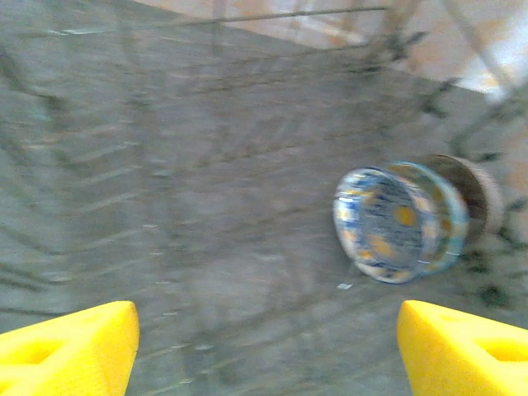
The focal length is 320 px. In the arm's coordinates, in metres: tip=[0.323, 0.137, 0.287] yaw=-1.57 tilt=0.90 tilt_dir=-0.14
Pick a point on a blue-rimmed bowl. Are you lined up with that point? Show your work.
Blue-rimmed bowl: pixel (385, 220)
Going straight down, the gripper lands at: (223, 337)
Gap right in the image: about 0.174 m
Gap up in the image: about 0.122 m
Image right, in the arm's axes = (cos(yaw), sin(yaw)) = (cos(-1.57), sin(-1.57)) = (0.001, -1.000)
Image up, in the arm's axes = (-sin(yaw), cos(yaw)) = (1.000, 0.001)
Move = gap right * image right + gap up * image up = 0.174 * (0.001, -1.000) + 0.122 * (1.000, 0.001) = (0.122, -0.174) m
New position = tip + move = (0.323, 0.137) + (0.122, -0.174) = (0.445, -0.037) m
Distance to move = sqrt(0.122^2 + (-0.174)^2) = 0.213 m
Lined up (within 0.02 m)? 0.213 >= 0.02, so no
